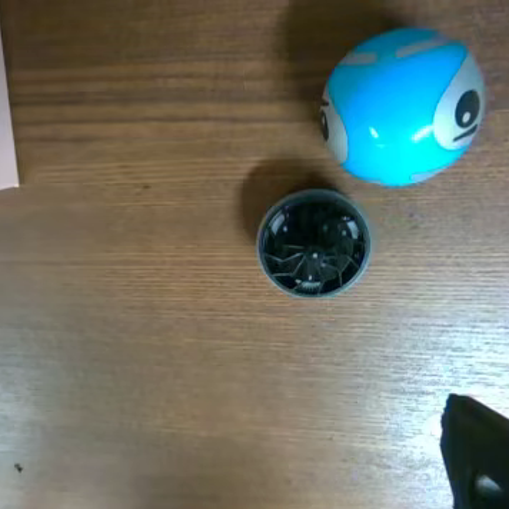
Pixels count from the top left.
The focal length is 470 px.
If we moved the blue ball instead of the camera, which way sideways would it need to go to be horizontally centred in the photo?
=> left
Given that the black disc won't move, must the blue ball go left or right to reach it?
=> left
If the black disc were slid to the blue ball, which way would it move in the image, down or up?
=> up
